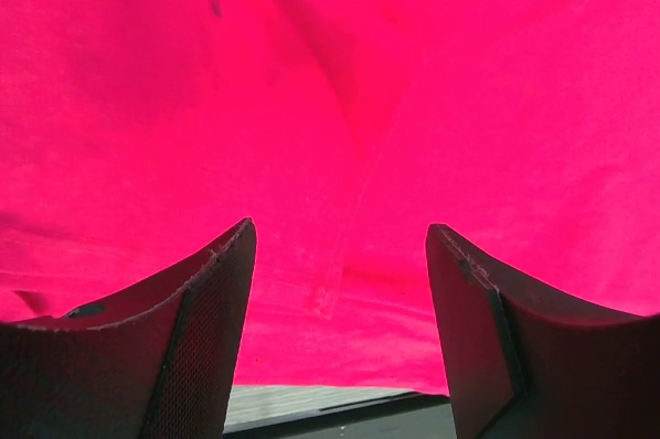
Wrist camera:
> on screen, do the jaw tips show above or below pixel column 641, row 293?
above
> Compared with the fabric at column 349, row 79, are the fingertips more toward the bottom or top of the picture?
bottom
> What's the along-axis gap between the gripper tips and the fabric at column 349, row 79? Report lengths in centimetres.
10 cm
